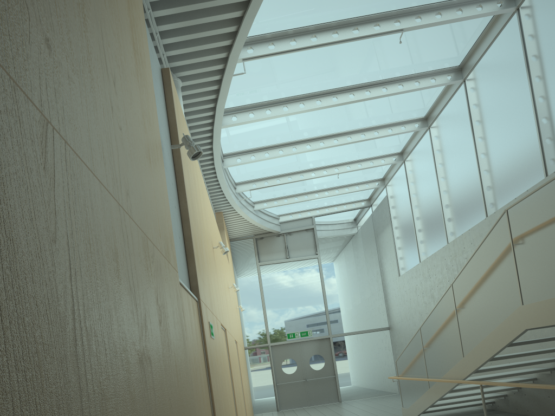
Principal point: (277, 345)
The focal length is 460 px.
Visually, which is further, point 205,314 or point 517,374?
point 517,374

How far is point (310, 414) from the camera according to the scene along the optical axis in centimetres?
1249

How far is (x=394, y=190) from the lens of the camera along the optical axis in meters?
12.7

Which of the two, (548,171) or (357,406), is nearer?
(548,171)

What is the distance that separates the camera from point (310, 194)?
13230mm

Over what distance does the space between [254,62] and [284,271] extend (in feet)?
27.0

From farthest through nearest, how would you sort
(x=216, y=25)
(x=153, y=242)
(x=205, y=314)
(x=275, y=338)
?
1. (x=275, y=338)
2. (x=216, y=25)
3. (x=205, y=314)
4. (x=153, y=242)

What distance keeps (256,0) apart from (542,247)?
12.9 ft

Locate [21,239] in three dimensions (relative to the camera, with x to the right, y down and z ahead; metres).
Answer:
(-0.50, -0.21, 0.91)

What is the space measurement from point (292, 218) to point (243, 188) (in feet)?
12.2

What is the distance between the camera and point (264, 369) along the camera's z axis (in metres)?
14.6

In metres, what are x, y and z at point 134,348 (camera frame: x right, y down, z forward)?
(-0.50, 0.01, 1.62)

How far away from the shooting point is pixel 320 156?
1078cm

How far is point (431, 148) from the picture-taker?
9.91 meters

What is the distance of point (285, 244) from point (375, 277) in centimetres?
310

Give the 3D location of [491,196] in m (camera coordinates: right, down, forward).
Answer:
(3.66, -2.54, 7.86)

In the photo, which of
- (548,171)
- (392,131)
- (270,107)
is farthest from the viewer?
(392,131)

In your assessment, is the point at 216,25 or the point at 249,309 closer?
the point at 216,25

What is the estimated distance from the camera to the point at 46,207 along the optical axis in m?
1.05

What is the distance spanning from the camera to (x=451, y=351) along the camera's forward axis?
21.5 ft

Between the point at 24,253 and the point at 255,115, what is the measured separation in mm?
8106

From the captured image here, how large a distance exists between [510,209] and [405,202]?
305 inches

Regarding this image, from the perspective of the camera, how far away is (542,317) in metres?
4.36
